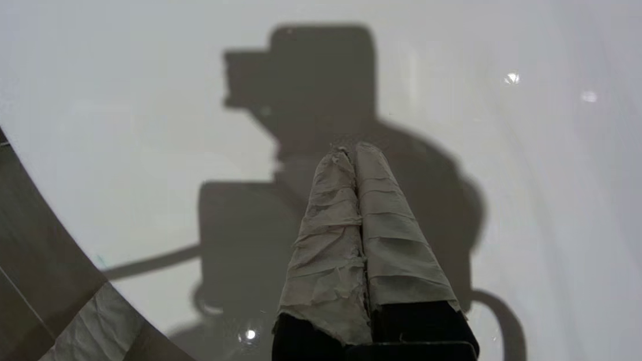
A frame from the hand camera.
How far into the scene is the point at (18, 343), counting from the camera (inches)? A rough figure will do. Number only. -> 19
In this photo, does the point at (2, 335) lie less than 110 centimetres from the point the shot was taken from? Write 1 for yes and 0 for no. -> 1
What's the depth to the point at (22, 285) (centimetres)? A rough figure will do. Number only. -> 52
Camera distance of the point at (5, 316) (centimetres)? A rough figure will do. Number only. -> 48
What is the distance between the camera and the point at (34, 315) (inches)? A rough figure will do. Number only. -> 20
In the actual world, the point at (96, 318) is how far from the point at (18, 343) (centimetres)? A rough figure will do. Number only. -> 10
